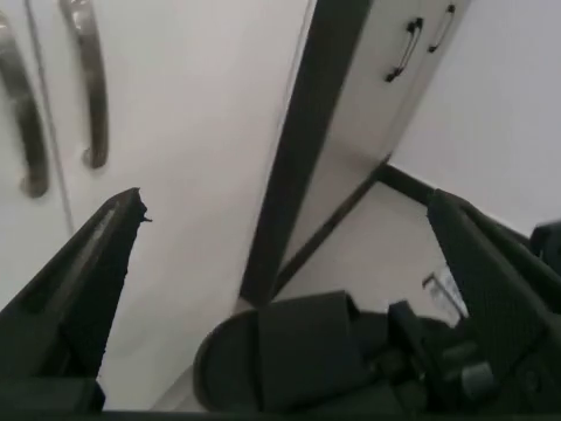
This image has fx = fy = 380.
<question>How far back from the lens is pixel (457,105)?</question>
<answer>Somewhere near 44.5in.</answer>
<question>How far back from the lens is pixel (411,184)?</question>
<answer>Somewhere near 53.0in.</answer>
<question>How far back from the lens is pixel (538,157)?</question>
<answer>Somewhere near 42.6in.</answer>
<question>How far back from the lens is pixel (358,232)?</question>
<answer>Somewhere near 49.4in.</answer>
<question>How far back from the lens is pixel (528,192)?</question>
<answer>Somewhere near 44.7in.</answer>
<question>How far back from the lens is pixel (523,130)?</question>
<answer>Somewhere near 42.2in.</answer>
